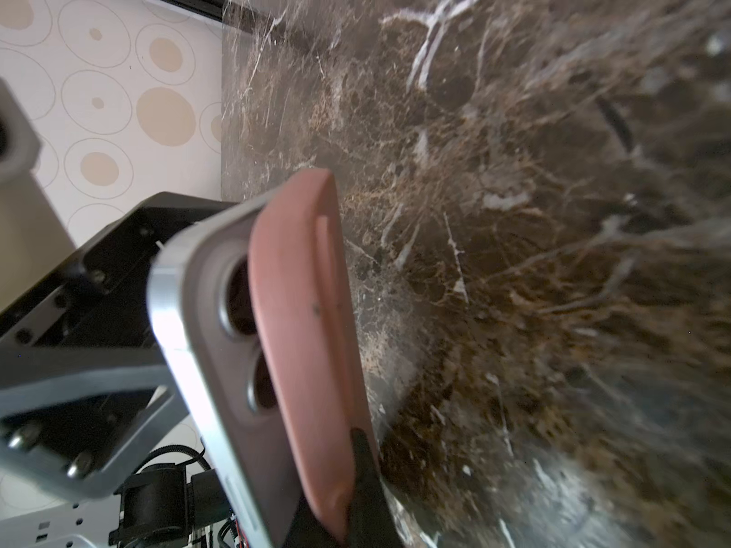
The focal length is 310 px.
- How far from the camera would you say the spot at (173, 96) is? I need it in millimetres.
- 592 millimetres
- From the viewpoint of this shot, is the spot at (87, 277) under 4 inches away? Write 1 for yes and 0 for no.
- 0
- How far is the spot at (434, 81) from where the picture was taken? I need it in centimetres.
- 12.8 centimetres
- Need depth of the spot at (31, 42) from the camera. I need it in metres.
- 0.473 metres
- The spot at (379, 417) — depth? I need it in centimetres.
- 16.2 centimetres
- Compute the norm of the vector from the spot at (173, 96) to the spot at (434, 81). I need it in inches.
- 26.7 inches
